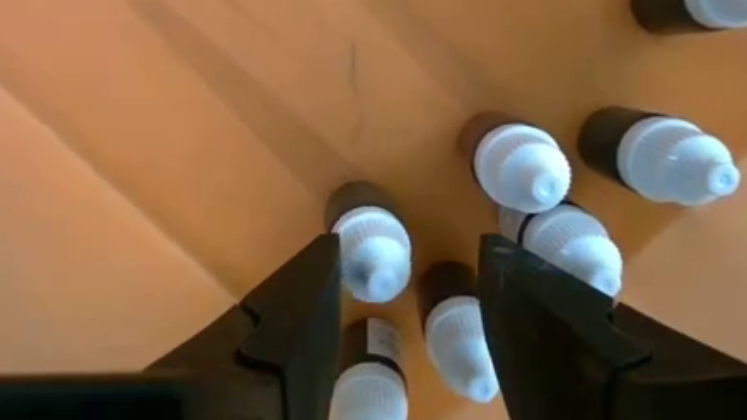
Distance of the pale ribbed cap at pixel x=677, y=166 from the lens? Give it in centimeters.
10.9 cm.
Distance of the white cap at pixel x=521, y=164 from the lens? Give it in centimeters.
11.0 cm.
Whats the length of the pale ribbed cap at pixel x=677, y=166
Give it in centimeters.
It measures roughly 2.4 cm.
Estimate the pale ribbed cap at pixel x=677, y=166's real width, not how big it looks in the image. Give it in centimeters.
Just about 1.7 cm.
